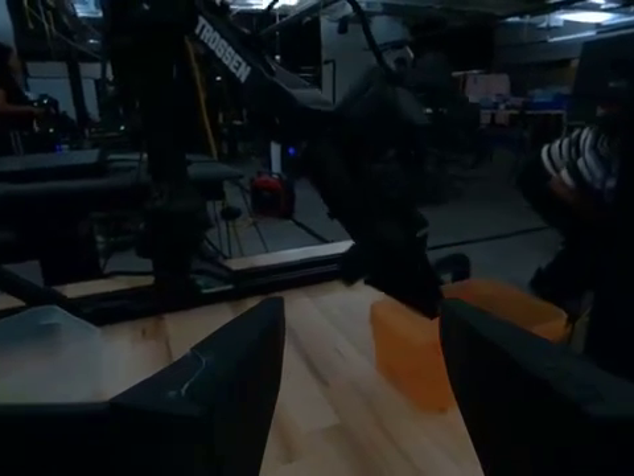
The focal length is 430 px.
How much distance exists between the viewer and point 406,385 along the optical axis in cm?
43.2

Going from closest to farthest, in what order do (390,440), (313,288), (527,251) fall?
(390,440)
(313,288)
(527,251)

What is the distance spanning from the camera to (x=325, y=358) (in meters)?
0.497

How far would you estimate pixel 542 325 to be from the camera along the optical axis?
0.434 m

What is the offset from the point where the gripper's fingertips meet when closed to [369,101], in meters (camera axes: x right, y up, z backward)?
(0.036, 0.144, -0.283)

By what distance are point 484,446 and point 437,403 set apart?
0.356 meters

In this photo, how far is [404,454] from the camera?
14.16 inches

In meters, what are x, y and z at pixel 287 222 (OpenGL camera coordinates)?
(-0.264, 0.136, -3.854)

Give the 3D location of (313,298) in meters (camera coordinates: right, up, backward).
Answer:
(-0.005, -0.091, -0.651)

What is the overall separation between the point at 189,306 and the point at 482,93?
5114 millimetres

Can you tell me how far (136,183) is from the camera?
85.1cm

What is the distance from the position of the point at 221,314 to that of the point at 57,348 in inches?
7.97

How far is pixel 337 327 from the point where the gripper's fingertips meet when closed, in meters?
0.468

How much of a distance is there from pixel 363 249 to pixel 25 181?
766mm

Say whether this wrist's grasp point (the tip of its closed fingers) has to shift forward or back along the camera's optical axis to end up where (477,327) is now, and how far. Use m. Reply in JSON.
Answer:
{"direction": "back", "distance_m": 0.023}

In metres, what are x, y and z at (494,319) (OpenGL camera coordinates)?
(0.038, -0.017, -0.090)

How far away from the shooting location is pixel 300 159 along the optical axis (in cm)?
43.1

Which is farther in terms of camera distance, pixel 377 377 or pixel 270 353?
pixel 377 377

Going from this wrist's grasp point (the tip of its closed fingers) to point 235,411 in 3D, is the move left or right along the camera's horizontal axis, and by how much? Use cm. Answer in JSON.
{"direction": "left", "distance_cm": 2.5}

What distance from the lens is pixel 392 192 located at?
1.329 feet

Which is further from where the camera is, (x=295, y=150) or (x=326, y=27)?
(x=326, y=27)

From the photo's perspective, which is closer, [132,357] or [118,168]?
[132,357]

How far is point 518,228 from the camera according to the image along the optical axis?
3699mm

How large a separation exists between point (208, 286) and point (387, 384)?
0.320 meters

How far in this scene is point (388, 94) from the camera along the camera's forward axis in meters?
0.386

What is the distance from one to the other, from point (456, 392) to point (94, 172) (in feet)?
3.034

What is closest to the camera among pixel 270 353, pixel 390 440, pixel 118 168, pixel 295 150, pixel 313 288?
pixel 270 353
